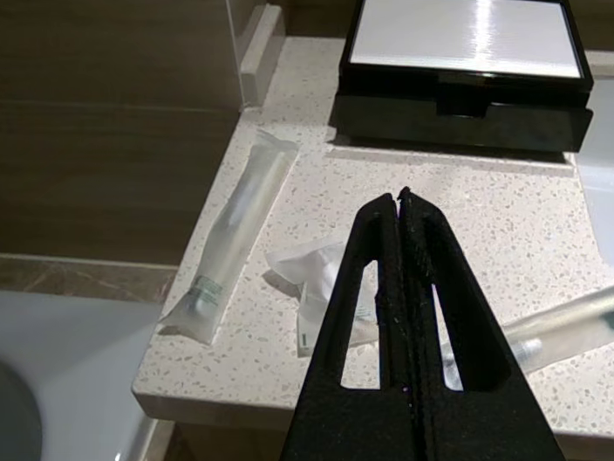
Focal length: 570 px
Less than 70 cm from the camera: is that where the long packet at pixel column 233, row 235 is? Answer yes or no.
Yes

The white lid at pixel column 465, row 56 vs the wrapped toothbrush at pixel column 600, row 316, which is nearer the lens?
The wrapped toothbrush

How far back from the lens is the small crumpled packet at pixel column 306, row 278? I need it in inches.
15.5 in

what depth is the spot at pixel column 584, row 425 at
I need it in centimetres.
32.1 cm

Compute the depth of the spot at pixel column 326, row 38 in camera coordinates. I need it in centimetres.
66.1 cm

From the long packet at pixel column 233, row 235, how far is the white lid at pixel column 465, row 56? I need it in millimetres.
254 mm

